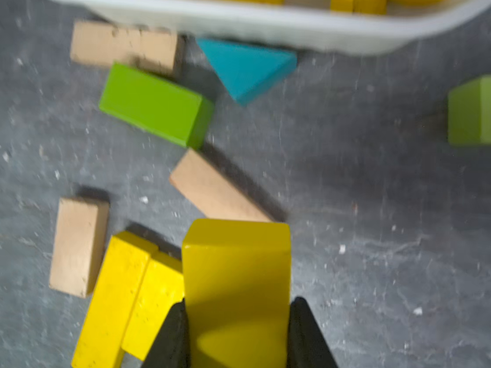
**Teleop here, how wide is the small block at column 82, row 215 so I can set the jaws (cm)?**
About 3.3 cm.

